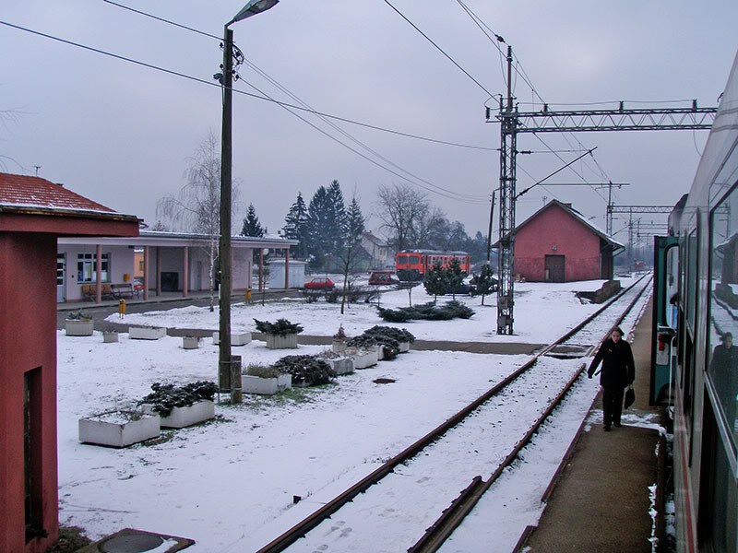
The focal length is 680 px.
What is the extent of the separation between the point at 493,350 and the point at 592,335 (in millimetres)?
5767

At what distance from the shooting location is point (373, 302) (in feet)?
132

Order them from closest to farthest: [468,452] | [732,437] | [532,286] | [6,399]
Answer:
[732,437] → [6,399] → [468,452] → [532,286]

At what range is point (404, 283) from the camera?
6197 cm

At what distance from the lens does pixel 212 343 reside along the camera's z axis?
2125cm

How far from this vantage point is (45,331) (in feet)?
19.2

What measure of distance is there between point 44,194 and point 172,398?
5.75 metres

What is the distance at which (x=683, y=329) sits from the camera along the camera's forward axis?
541 cm

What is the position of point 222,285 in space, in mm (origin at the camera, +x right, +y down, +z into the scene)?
(-2855, 171, 13219)

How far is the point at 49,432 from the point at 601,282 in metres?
55.3

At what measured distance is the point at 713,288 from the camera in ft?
9.20

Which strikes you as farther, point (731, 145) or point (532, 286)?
point (532, 286)

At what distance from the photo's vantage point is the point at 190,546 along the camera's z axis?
6.20 meters

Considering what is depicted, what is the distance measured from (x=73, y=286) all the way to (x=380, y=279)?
3076cm

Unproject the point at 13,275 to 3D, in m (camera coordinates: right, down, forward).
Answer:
(-2.77, -0.01, 5.27)

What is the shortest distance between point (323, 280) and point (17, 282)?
156ft

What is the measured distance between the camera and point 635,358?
1794 cm

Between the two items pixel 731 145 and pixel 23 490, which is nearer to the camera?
pixel 731 145

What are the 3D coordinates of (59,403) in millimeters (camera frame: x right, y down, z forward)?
(-5662, 2320, 12383)

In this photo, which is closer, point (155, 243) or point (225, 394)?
point (225, 394)

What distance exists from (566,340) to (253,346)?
1066 centimetres

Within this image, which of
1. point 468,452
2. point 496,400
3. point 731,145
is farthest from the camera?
point 496,400

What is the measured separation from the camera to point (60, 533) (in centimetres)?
635
